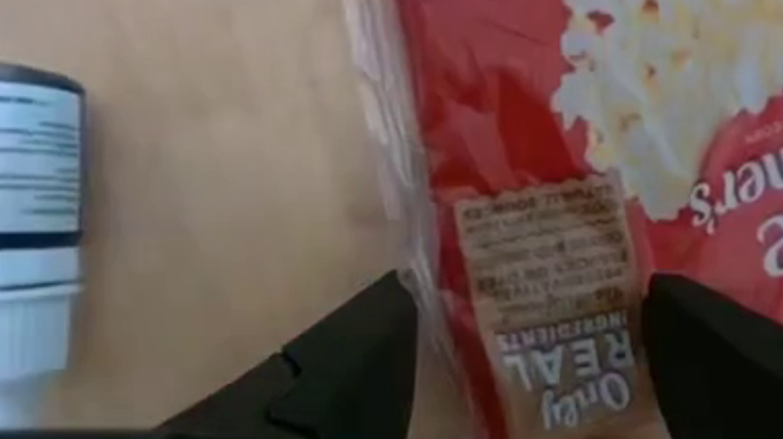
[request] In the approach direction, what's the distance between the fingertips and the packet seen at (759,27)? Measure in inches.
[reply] 1.1
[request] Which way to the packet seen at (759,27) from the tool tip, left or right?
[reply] right
